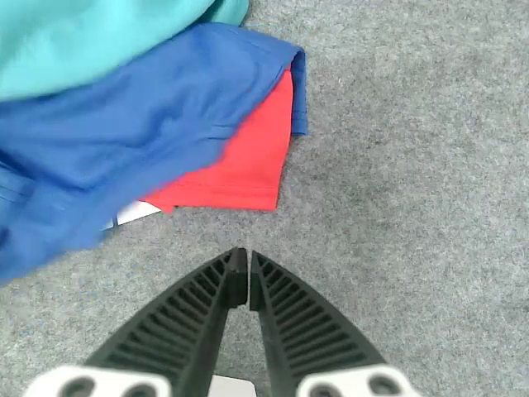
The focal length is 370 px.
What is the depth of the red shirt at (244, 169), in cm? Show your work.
True size ≈ 5.3 cm
Opposite edges: (225, 147), (276, 205)
Apparent size = √((276 − 225)² + (205 − 147)²) = 77 px
Depth = focal length × true size / apparent size = 370 × 5.3 / 77 = 25.5 cm
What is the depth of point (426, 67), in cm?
28.9
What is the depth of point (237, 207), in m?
0.254
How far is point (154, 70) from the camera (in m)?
0.236
